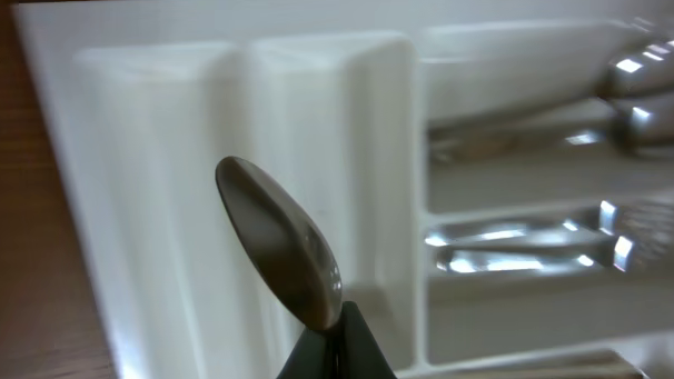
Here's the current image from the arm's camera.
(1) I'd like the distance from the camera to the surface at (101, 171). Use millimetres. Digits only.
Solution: 185
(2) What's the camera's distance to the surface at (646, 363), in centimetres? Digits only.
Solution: 29.9
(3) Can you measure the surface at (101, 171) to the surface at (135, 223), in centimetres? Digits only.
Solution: 5.9
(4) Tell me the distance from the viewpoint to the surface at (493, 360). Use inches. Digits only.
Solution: 9.1
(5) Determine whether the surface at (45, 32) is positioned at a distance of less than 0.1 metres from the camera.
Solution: nope
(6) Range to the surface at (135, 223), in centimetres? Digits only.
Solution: 23.4
